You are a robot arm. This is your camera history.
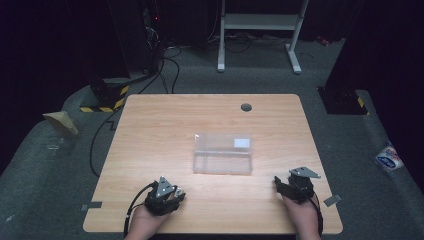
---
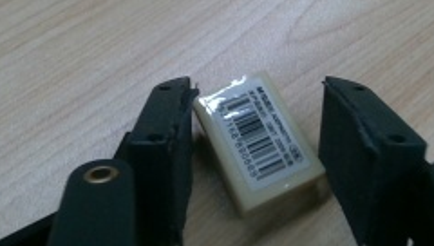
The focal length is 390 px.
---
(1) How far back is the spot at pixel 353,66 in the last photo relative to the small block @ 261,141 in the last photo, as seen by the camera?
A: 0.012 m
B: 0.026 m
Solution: B: 0.026 m
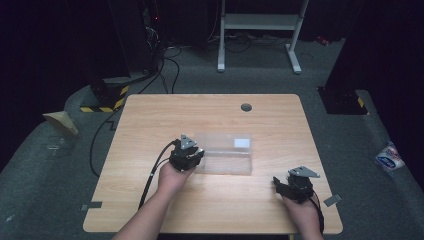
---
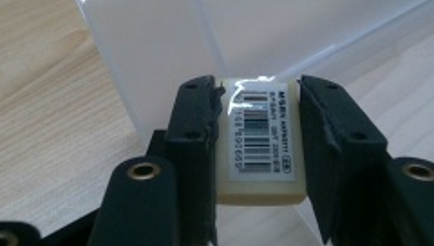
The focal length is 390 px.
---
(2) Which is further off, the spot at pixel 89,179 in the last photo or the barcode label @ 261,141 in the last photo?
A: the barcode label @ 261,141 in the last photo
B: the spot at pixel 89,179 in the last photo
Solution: B: the spot at pixel 89,179 in the last photo
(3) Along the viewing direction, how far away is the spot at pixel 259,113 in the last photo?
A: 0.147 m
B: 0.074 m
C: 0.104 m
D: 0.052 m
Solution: C: 0.104 m
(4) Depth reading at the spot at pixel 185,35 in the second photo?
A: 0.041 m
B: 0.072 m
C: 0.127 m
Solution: C: 0.127 m
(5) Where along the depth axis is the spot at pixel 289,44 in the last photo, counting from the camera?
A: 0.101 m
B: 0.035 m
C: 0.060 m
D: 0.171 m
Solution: D: 0.171 m
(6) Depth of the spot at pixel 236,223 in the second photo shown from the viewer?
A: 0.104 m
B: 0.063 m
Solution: A: 0.104 m
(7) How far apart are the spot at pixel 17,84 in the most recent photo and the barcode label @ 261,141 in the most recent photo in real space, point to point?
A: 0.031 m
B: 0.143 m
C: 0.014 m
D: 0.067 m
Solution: B: 0.143 m
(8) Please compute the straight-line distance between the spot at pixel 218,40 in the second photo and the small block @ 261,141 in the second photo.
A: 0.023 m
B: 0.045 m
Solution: B: 0.045 m
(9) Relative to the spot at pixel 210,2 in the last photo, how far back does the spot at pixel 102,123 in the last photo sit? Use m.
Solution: 0.026 m
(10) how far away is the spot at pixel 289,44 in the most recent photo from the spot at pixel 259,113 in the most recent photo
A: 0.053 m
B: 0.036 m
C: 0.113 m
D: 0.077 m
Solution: D: 0.077 m
